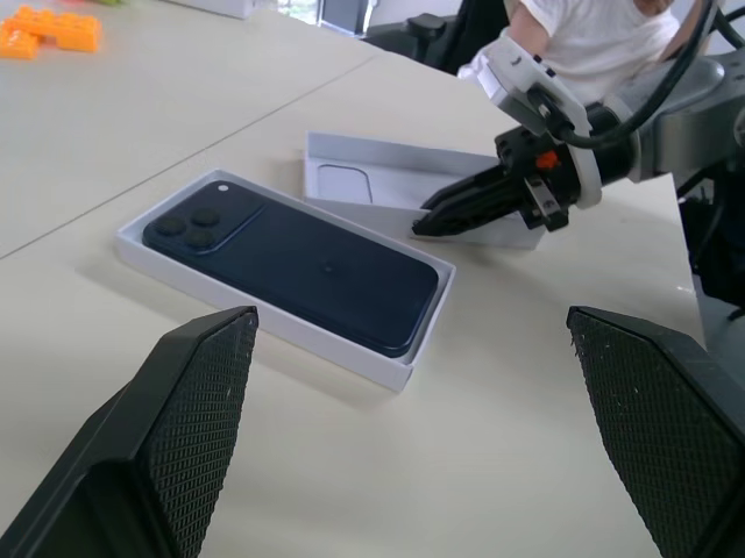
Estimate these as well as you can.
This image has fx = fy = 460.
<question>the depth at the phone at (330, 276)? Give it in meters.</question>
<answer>~0.248 meters</answer>
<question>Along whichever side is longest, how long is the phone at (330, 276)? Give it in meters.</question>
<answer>~0.154 meters</answer>
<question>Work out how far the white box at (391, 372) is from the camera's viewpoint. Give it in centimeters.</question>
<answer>~21.9 centimeters</answer>
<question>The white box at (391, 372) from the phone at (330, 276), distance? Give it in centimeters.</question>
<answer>~6.3 centimeters</answer>
